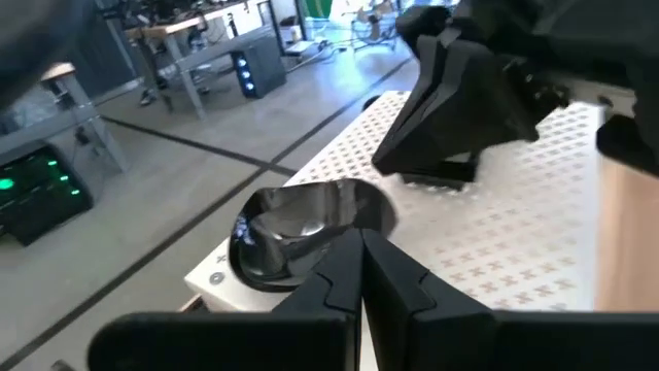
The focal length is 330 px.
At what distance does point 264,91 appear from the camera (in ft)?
11.361

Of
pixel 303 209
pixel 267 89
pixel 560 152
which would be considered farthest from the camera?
pixel 267 89

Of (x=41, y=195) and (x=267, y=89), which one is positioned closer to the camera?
(x=41, y=195)

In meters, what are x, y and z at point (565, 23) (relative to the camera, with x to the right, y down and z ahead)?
(0.079, -0.056, 0.111)

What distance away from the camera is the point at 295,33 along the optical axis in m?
4.230

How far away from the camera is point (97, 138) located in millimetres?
2536

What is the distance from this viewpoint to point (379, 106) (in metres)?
0.383

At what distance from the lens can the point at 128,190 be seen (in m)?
2.326

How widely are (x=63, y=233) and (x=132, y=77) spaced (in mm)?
2509

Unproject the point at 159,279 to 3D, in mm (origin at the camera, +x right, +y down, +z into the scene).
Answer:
(-818, 430, 1571)

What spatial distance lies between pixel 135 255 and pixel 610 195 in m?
1.955

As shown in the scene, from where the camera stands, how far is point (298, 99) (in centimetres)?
317.3

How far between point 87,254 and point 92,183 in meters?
0.847

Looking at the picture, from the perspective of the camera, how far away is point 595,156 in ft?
0.796

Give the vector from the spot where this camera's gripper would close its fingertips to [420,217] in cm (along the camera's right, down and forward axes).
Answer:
(5.0, 0.0, 11.6)

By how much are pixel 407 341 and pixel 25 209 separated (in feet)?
8.612

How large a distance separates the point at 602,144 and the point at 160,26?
3491 mm

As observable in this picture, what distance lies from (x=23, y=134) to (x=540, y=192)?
9.243 feet

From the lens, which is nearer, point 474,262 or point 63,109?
point 474,262

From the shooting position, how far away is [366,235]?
10.1 centimetres

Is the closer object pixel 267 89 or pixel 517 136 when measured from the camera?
pixel 517 136

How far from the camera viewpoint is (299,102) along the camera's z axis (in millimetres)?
3118

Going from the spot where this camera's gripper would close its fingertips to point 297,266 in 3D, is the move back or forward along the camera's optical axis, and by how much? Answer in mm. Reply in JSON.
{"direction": "forward", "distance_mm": 74}

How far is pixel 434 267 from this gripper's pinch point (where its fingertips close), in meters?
0.098

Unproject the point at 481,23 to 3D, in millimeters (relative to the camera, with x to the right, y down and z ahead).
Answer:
(74, -82, 164)

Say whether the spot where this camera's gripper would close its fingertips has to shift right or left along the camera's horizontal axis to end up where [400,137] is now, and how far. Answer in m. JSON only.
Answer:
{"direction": "right", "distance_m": 0.026}

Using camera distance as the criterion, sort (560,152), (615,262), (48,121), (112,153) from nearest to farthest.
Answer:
(560,152) < (615,262) < (48,121) < (112,153)
